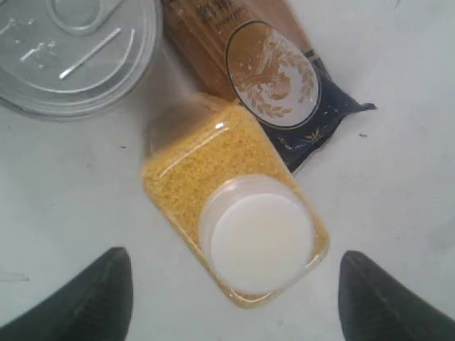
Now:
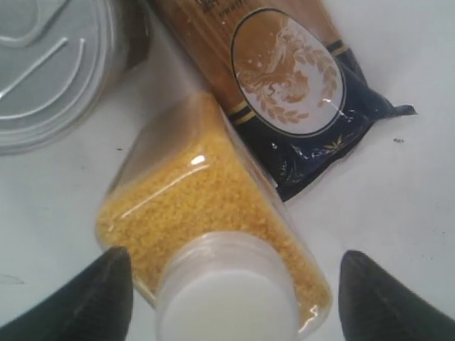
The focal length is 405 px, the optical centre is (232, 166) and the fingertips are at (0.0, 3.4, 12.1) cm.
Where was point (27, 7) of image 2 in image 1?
[90, 3]
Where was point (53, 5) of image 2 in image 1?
[112, 1]
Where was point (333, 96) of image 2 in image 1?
[311, 93]
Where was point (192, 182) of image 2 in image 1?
[220, 141]
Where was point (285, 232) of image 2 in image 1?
[293, 182]
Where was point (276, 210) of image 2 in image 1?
[283, 167]
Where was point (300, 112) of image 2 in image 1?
[284, 108]
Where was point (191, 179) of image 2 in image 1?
[219, 139]
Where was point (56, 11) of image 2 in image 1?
[113, 6]
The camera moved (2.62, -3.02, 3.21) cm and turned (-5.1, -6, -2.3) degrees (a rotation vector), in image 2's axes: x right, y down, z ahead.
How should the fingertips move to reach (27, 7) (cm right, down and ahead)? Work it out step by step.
Match in image 1: (90, 3)
Lens distortion: small
With the camera's turn undone = (90, 3) rotated by (5.1, 6, 2.3) degrees = (139, -40)
Disparity in x = 139 - 27 = 112 px
Pixels from centre = 139 - 232 = -93 px
Depth = (focal length * move right - pixels from centre * move ahead) / disparity = (405 * 2.62 - (-93) * 3.21) / 112 = (1061.1 - (-298.53)) / 112 = 1359.63 / 112 = 12.1 cm
Right of the camera = (x - centre x) * depth / focal length = (27 - 232) * 12.1 / 405 = -6.1 cm
Down from the camera = (y - centre y) * depth / focal length = (7 - 166) * 12.1 / 405 = -4.8 cm
From the fingertips = (right, down, depth) - fingertips = (-6.1, -4.8, 12.1) - (0.0, 3.4, 12.1) = (-6.1, -8.2, 0.0) cm
Is that point where the fingertips would close? no
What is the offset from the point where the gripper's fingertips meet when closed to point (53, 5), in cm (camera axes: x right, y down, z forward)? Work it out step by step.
Match in image 1: (112, 1)
Lens distortion: small
With the camera's turn undone = (112, 1) rotated by (5.1, 6, 2.3) degrees = (160, -42)
Disparity in x = 160 - 53 = 107 px
Pixels from centre = 160 - 232 = -72 px
Depth = (focal length * move right - pixels from centre * move ahead) / disparity = (405 * 2.62 - (-72) * 3.21) / 107 = (1061.1 - (-231.12)) / 107 = 1292.22 / 107 = 12.1 cm
Right of the camera = (x - centre x) * depth / focal length = (53 - 232) * 12.1 / 405 = -5.3 cm
Down from the camera = (y - centre y) * depth / focal length = (5 - 166) * 12.1 / 405 = -4.8 cm
From the fingertips = (right, down, depth) - fingertips = (-5.3, -4.8, 12.1) - (0.0, 3.4, 12.1) = (-5.3, -8.2, 0.0) cm
Is that point where the fingertips would close? no
